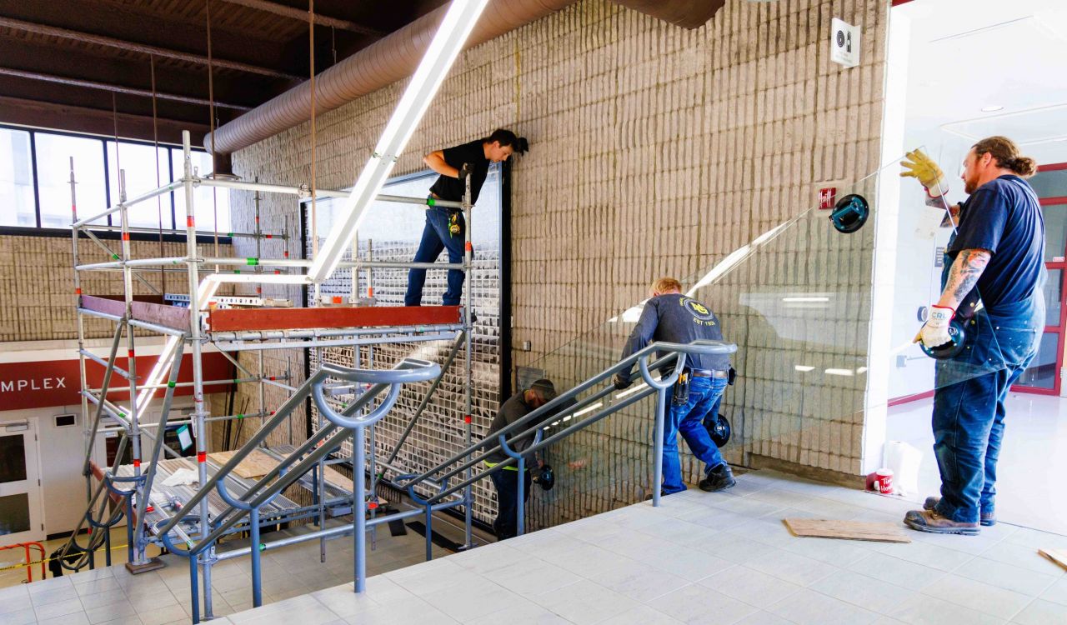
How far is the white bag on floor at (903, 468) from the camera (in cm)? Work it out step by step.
Edge pixels: (902, 441), (902, 496)
True size ≈ 28.7 cm
Size in pixels = 496 - 441 = 55 px
Focal length ≈ 620 px
Distance from the camera = focal length × true size / size in pixels = 620 × 28.7 / 55 = 323.5 cm
